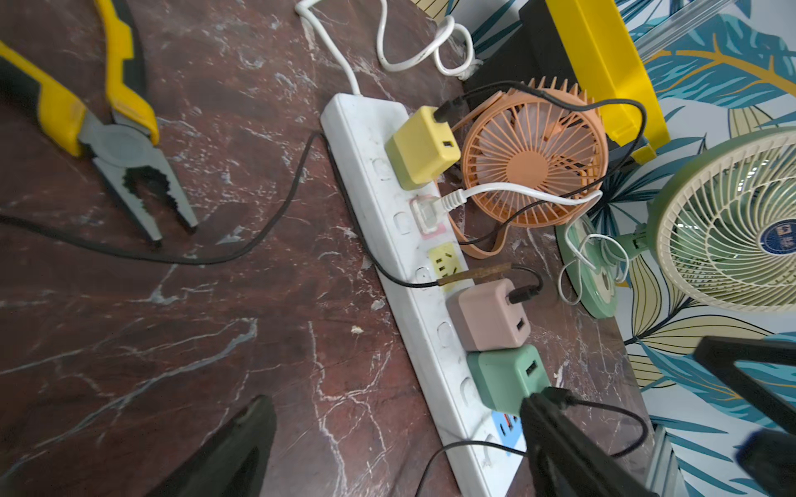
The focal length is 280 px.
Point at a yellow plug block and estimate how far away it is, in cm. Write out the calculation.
Position in the image: (421, 147)
Endpoints: (394, 170), (449, 126)
Size in the image = √((449 - 394)² + (170 - 126)²) = 70 px
Actual size ≈ 5.0 cm
Depth = focal length × actual size / size in the image = 280 × 5.0 / 70 = 20.0 cm
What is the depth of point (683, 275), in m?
0.42
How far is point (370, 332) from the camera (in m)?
0.20
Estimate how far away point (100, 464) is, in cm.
10.8
